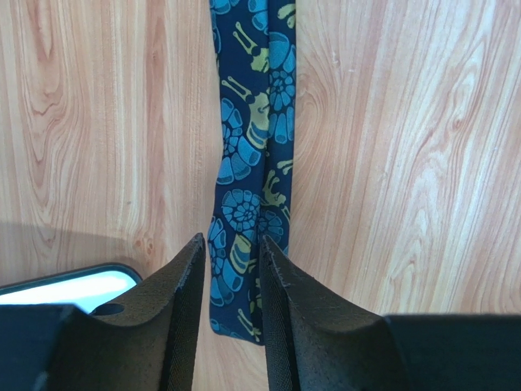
How far would the fingers have to move in a straight line to touch the fabric @ x=254, y=23?
5.3 in
